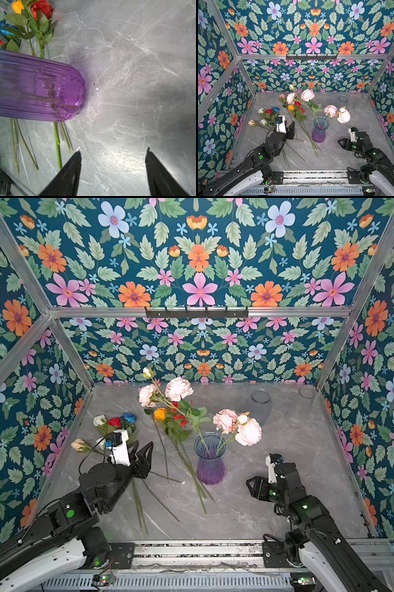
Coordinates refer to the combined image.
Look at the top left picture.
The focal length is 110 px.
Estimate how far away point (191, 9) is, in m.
0.140
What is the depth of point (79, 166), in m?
0.088
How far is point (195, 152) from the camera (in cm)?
12.1
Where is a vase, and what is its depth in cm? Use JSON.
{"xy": [33, 88], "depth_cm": 15.5}
